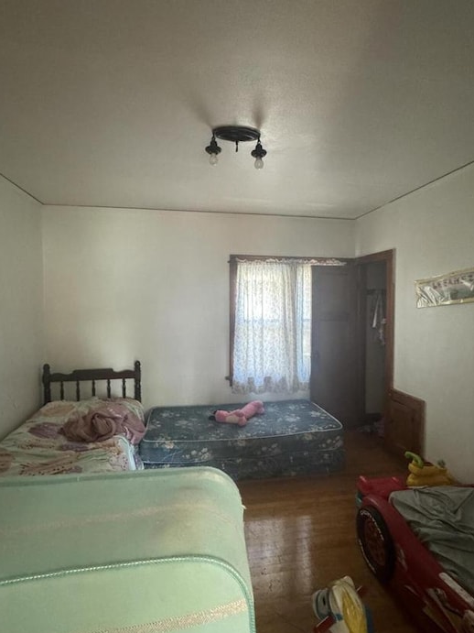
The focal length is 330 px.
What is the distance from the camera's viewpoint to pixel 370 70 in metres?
1.30

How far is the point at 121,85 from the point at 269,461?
2803 mm

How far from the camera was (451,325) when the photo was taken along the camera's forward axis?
7.99ft

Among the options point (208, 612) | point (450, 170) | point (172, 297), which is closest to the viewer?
point (208, 612)

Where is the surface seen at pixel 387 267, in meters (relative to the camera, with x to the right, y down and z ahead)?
(1.47, -0.48, 3.16)

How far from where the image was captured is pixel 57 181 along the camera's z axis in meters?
2.60

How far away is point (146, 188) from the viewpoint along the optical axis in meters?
2.75

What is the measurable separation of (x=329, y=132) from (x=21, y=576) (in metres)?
2.09

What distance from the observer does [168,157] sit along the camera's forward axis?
6.97 ft

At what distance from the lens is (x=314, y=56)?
122 centimetres

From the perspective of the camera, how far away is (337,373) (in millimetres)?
3861

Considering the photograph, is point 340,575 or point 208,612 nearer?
point 208,612

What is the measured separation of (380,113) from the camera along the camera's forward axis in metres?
1.60

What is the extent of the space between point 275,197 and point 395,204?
1.13 m

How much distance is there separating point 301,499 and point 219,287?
215cm

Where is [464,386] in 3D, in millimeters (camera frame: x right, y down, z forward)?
(1610, 488, 2313)

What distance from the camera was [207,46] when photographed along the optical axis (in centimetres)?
119

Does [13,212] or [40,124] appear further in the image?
[13,212]

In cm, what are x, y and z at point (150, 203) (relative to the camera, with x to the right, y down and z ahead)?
(-87, -113, 324)

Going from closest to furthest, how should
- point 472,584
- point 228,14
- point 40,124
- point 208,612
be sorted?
point 208,612
point 228,14
point 472,584
point 40,124

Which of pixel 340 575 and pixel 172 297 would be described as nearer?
pixel 340 575

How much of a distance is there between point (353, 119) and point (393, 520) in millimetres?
2094

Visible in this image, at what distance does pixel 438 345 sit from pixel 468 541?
4.55 ft
